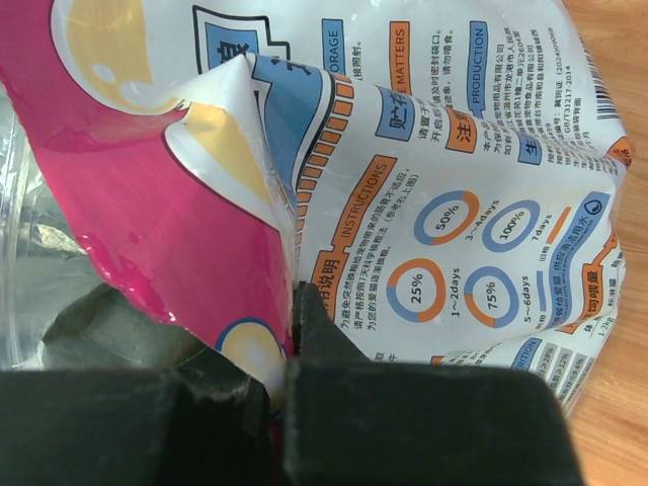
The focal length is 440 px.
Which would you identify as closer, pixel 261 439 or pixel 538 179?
pixel 261 439

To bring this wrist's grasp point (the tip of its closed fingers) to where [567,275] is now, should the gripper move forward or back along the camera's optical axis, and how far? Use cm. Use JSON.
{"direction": "forward", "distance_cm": 4.2}

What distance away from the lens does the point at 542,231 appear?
0.176m

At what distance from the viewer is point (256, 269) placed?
0.082m

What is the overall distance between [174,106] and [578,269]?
0.592ft

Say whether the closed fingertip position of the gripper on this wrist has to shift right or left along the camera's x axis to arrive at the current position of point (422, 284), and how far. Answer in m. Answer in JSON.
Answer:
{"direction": "right", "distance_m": 0.049}

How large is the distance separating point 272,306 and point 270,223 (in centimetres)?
1.7

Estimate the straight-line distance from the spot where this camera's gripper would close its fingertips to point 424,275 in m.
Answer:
0.052

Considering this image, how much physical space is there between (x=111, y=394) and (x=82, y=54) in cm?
8.6

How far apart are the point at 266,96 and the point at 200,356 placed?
6.8 cm

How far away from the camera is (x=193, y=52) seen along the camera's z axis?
0.383 feet

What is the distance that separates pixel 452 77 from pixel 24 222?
0.149 metres

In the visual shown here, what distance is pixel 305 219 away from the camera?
0.440 feet

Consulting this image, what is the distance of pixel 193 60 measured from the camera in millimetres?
116

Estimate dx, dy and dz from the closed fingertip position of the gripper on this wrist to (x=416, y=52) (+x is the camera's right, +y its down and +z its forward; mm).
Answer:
(45, -86, 7)

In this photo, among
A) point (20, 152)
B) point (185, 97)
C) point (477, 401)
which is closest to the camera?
point (477, 401)

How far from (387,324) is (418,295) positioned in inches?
0.64

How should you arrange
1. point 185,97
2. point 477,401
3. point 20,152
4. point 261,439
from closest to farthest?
1. point 477,401
2. point 261,439
3. point 185,97
4. point 20,152

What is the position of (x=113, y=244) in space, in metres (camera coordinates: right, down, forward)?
(-0.034, 0.000, 0.069)

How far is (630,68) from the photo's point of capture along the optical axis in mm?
312

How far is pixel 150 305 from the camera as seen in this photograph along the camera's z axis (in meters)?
0.067

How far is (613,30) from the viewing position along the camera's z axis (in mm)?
314

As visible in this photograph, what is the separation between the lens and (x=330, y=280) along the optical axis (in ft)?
0.484

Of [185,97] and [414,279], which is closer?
[185,97]

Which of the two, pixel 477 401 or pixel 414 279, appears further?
pixel 414 279

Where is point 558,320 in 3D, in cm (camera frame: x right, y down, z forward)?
(10.4, 3.4, 19.7)

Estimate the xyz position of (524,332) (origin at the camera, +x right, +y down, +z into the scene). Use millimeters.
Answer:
(87, 39, 192)
